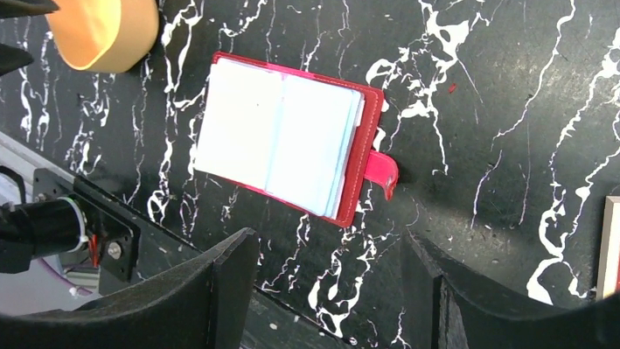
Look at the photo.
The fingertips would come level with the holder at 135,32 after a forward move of 0.24 metres.
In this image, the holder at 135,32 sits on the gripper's left.
